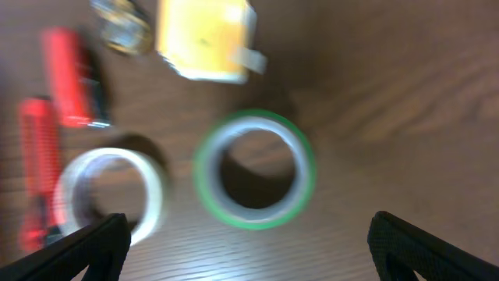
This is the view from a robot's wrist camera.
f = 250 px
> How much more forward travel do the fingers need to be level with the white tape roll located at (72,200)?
Around 4.3 inches to go.
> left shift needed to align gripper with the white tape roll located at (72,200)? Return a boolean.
true
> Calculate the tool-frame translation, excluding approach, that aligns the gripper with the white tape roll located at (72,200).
Move 6.3 inches left and 2.9 inches down.
